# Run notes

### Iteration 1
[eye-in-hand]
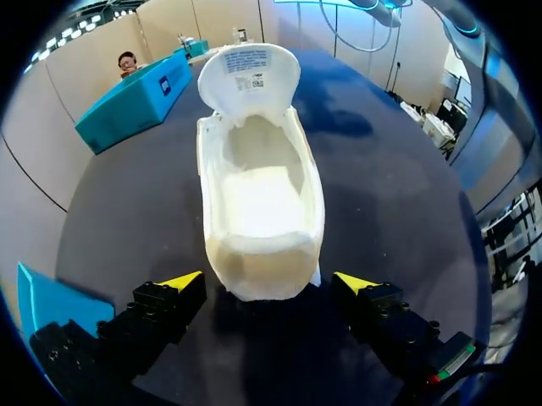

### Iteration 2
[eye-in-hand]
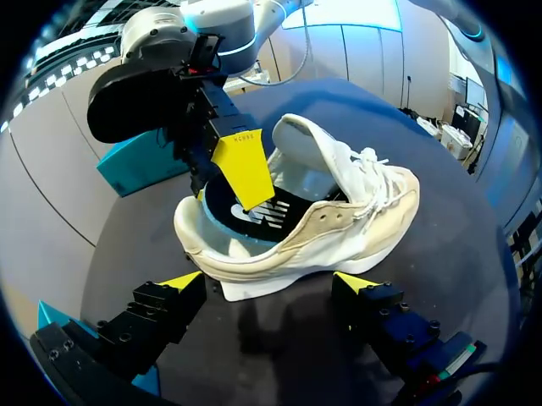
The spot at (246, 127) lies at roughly 95mm from the camera.
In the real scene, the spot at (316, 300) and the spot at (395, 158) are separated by 295mm, point to point.
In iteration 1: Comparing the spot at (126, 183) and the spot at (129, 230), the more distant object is the spot at (126, 183).
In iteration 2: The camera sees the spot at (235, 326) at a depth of 169mm.
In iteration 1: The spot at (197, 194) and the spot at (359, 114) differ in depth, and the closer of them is the spot at (197, 194).
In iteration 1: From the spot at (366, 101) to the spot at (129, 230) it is 563mm.
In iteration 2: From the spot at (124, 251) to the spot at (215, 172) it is 326mm.
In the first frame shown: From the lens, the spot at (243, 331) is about 146mm away.
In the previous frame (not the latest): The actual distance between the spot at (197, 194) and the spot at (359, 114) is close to 347mm.
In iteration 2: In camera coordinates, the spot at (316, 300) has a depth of 171mm.
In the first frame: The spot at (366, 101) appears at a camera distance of 342mm.
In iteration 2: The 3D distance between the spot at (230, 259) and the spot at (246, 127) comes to 95mm.
